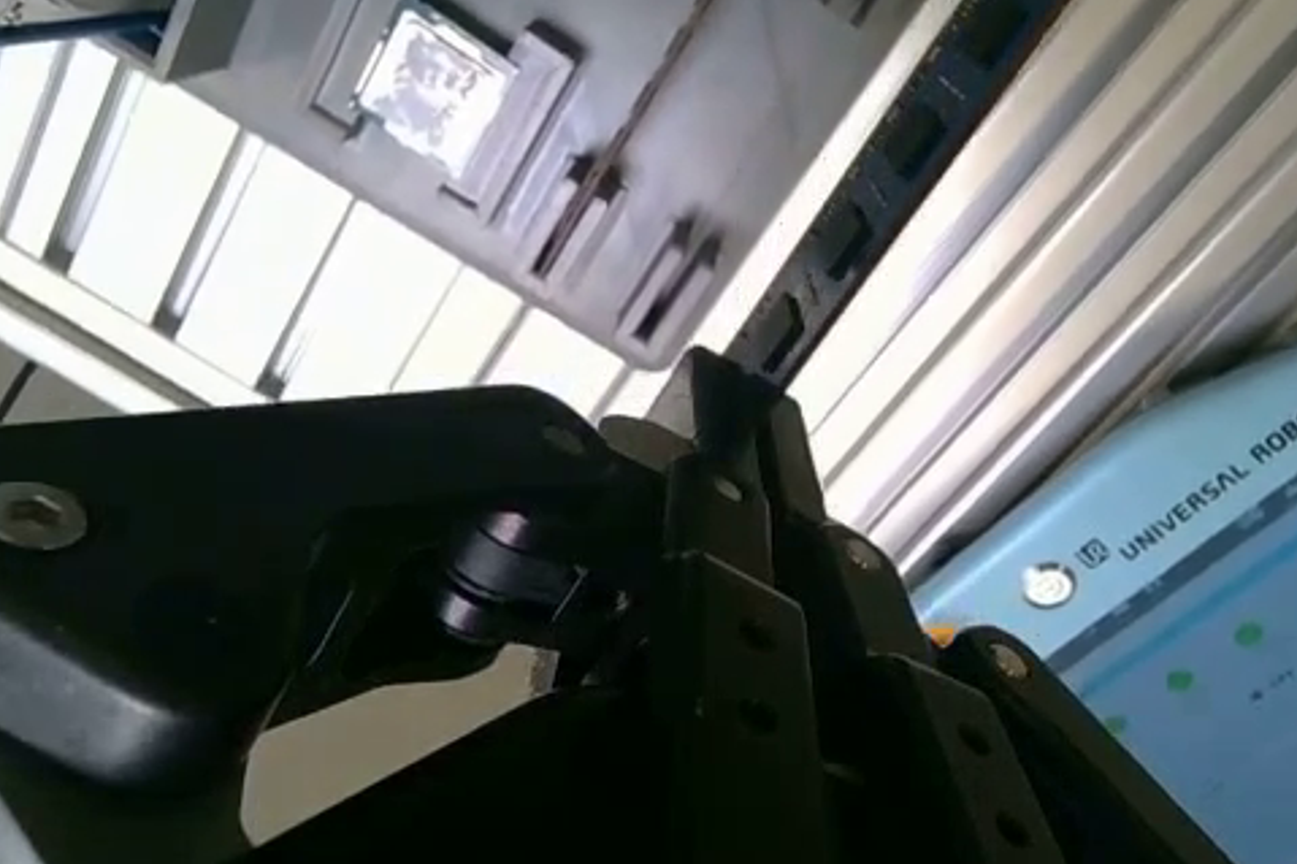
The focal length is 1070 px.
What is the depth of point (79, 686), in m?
0.07
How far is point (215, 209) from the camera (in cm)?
34.3
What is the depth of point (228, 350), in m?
0.37
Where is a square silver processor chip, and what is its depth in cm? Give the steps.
Position in the image: (437, 82)
Endpoints: (376, 51), (492, 126)
Apparent size = √((492 - 376)² + (126 - 51)²) = 138 px
Actual size ≈ 3.8 cm
Depth = focal length × actual size / apparent size = 1070 × 3.8 / 138 = 29.5 cm
